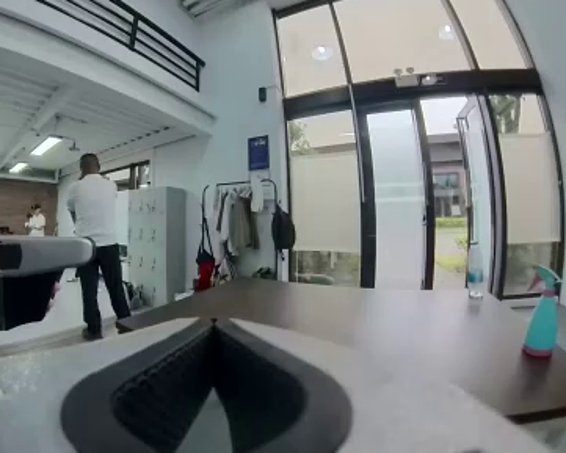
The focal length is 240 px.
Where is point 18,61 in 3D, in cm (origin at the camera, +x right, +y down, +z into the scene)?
(-185.7, -121.5, 79.4)

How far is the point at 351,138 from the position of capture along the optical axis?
2.881m

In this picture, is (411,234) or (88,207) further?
(411,234)

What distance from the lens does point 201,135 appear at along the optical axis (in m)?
3.099

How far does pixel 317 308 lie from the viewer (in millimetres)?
874

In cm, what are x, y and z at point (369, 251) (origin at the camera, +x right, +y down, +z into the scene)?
(101.8, 29.8, 287.7)

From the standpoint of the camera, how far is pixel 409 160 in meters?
2.702

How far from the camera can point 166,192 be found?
291.3cm

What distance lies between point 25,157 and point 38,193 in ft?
4.743

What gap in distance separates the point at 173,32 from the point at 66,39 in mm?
2006

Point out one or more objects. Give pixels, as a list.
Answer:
- water bottle (477, 267)
- spray bottle (540, 317)

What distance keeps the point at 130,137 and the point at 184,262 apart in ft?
7.854

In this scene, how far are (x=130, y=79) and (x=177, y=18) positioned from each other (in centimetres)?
199.5

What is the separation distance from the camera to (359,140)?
9.195 ft

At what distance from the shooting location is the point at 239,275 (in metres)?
3.038

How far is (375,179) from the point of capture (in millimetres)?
2833

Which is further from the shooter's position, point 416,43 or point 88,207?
point 416,43

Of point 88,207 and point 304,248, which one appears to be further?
point 304,248
